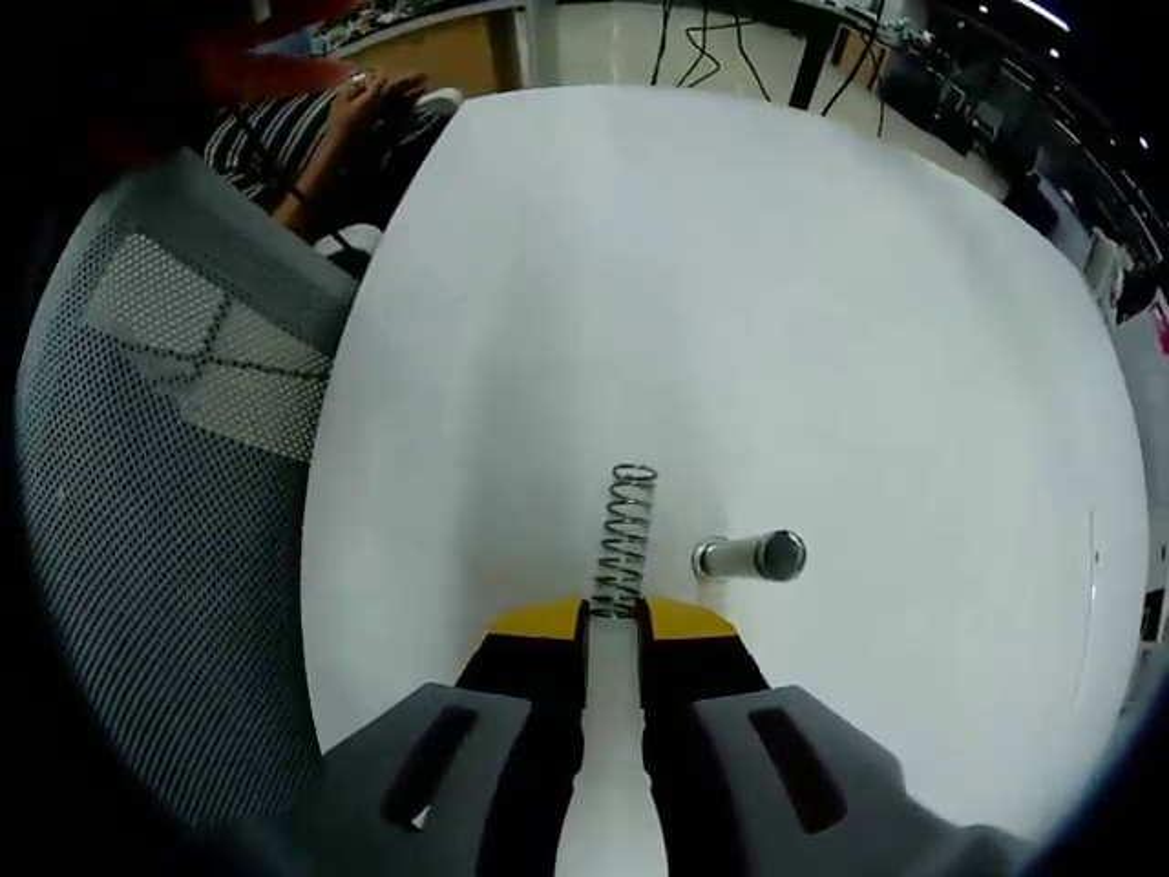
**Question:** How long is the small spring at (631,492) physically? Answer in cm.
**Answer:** 5.4 centimetres

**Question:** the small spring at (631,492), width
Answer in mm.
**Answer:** 16 millimetres

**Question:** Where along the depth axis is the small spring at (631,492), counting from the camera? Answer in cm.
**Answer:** 13.5 centimetres

